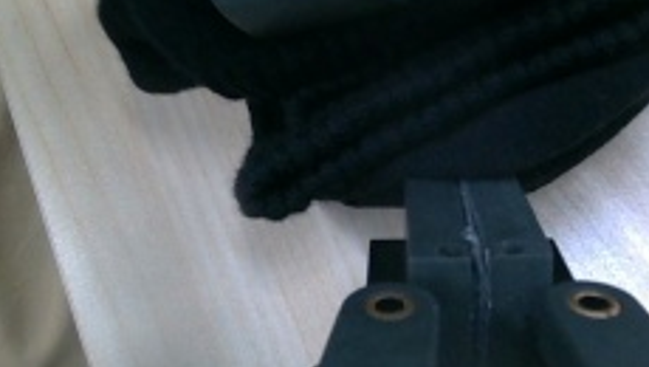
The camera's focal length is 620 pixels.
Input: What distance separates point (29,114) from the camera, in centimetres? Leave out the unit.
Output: 14
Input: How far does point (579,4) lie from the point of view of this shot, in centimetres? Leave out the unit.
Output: 9
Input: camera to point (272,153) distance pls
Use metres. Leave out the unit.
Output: 0.10
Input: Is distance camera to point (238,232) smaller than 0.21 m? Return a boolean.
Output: true
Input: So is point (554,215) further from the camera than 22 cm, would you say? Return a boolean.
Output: false
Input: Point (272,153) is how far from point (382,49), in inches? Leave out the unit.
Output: 1
